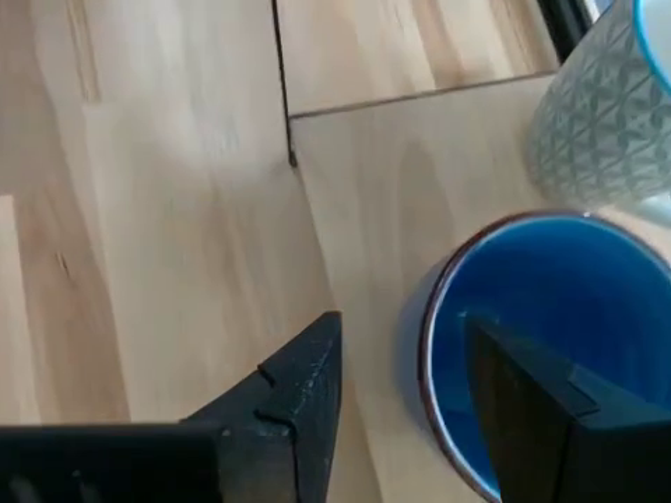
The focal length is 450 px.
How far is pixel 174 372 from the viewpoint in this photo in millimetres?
255

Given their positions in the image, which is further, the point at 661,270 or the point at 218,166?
the point at 218,166

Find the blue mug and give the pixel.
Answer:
(565,348)

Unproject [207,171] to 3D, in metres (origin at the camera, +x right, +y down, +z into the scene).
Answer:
(-0.077, -0.049, 0.280)

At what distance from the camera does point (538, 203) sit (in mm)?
239

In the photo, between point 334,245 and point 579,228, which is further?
point 334,245

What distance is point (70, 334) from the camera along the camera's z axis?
256 mm

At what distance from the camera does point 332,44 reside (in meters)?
0.30

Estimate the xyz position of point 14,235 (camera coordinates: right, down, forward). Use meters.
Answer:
(-0.180, -0.009, 0.265)

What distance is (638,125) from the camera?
0.511ft

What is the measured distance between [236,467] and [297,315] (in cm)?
22.7

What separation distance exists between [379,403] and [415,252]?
0.08 meters

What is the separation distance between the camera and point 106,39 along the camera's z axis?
0.29 m

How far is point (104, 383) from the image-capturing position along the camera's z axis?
0.25 meters

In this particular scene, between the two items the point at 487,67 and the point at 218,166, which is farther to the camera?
the point at 487,67

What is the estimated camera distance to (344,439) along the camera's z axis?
0.828 ft

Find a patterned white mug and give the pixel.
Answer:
(664, 97)

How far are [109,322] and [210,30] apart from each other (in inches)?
7.59

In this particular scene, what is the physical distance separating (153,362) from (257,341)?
5.8 centimetres
